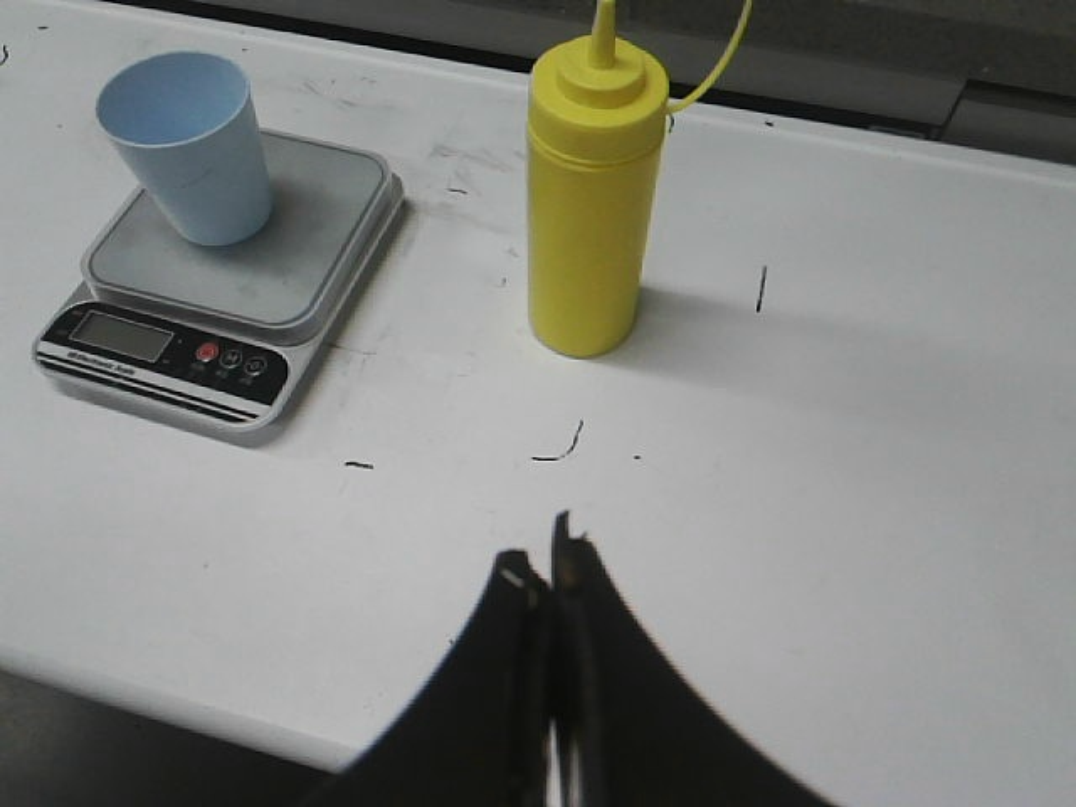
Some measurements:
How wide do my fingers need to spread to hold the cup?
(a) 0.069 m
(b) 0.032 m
(a)
